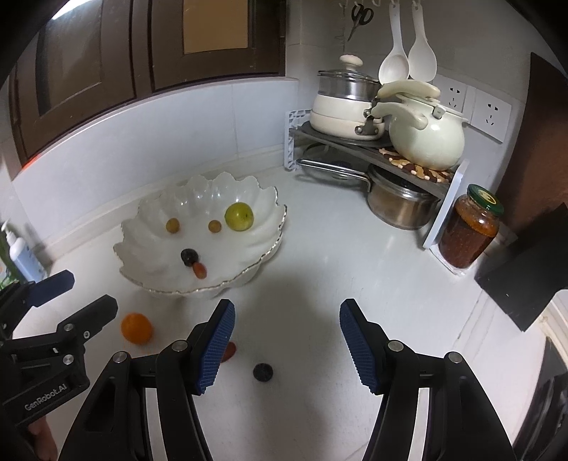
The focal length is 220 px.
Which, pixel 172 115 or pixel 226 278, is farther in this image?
pixel 172 115

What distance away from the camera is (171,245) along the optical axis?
35.1cm

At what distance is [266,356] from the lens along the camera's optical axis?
9.17 inches

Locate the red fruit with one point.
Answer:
[229, 351]

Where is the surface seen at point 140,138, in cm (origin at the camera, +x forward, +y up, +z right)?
(34.5, 22.1, -30.9)

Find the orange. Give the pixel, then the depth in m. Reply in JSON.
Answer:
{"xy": [137, 328], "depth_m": 0.214}

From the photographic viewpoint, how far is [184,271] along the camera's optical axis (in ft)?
1.021

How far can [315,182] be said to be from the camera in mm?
526

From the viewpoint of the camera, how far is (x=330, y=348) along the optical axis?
24.1 centimetres

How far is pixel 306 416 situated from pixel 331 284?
18.7cm

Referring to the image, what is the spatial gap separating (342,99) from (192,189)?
0.349 m

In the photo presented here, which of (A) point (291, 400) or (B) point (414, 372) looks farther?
(A) point (291, 400)

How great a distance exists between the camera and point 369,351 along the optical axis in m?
0.072

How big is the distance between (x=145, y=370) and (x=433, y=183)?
0.409 m

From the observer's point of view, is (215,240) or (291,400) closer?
(291,400)

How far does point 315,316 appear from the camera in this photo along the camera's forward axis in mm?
274

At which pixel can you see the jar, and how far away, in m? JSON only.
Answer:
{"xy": [469, 231], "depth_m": 0.272}

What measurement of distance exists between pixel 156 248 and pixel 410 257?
457 millimetres

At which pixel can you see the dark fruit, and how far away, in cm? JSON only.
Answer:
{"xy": [263, 371], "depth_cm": 20.7}

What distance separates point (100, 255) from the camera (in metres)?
0.336

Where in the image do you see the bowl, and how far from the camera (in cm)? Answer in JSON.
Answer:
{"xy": [249, 273], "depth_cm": 25.6}

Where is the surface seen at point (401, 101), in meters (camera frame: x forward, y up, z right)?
(0.297, 0.259, 0.208)
